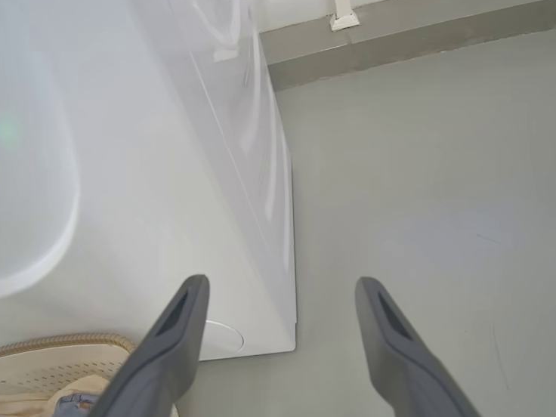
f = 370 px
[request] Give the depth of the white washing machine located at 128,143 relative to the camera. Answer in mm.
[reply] 229 millimeters.
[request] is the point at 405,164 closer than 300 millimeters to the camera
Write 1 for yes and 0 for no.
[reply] 0
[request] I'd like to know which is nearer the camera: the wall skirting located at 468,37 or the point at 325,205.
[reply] The point at 325,205.
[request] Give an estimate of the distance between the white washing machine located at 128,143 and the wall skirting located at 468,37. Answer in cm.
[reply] 91.1 centimeters.
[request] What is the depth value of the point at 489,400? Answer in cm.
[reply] 36.3 centimeters.
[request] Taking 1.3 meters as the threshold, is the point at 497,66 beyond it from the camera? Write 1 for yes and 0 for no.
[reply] 0
